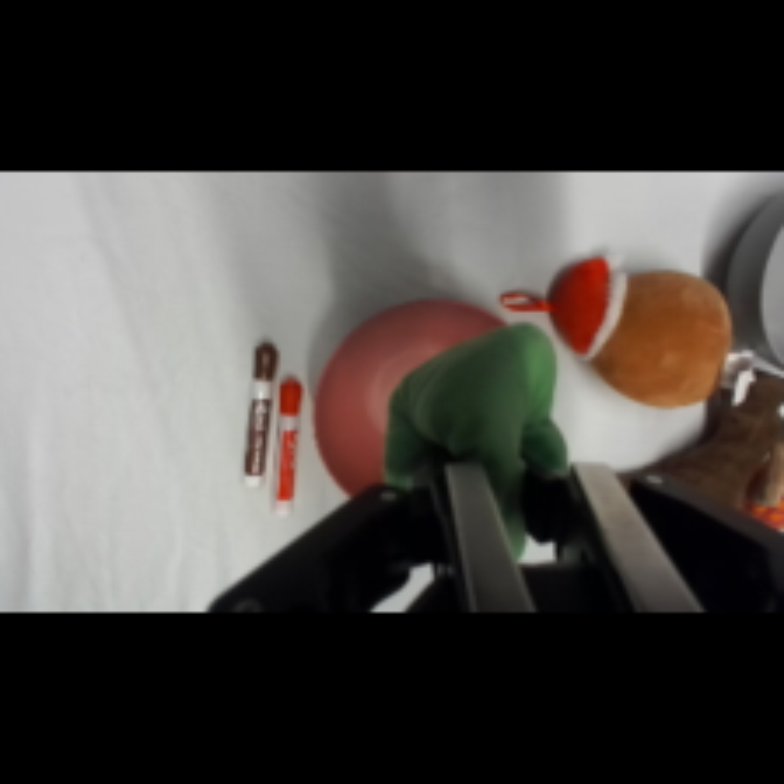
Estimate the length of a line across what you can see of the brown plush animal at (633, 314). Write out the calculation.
True size ≈ 12.9 cm
Edge pixels: (575, 271), (718, 378)
Apparent size = √((718 − 575)² + (378 − 271)²) = 179 px
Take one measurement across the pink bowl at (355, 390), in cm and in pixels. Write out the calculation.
True size ≈ 14.8 cm
Edge pixels: (324, 461), (446, 303)
Apparent size = √((446 − 324)² + (461 − 303)²) = 200 px
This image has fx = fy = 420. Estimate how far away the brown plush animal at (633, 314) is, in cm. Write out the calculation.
Depth = focal length × true size ÷ apparent size = 420 × 12.9 ÷ 179 = 30.3 cm
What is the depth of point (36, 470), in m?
0.359
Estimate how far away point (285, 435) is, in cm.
35.6
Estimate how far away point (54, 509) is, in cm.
36.9
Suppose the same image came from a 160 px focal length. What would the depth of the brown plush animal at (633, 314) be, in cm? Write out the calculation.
Depth = focal length × true size ÷ apparent size = 160 × 12.9 ÷ 179 = 11.5 cm
